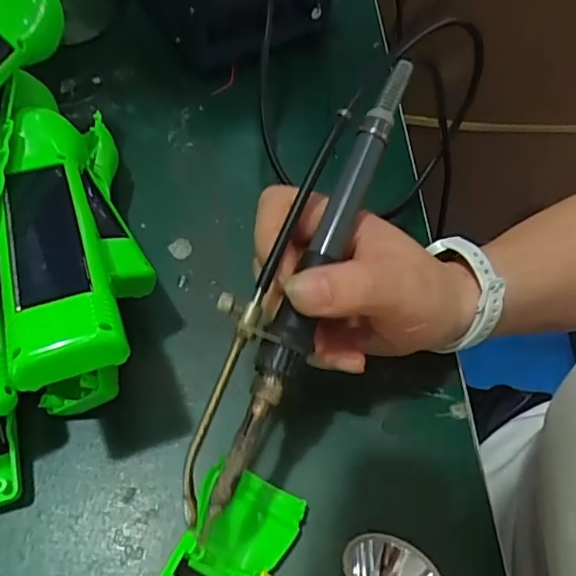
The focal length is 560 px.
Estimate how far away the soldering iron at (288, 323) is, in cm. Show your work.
Opposite edges: (409, 62), (199, 542)
Real size parallel to the image plane ≈ 21.6 cm
Size in pixels = √((409 - 199)² + (542 - 62)²) = 524 px
Depth = focal length × real size / size in pixels = 560 × 21.6 / 524 = 23.1 cm
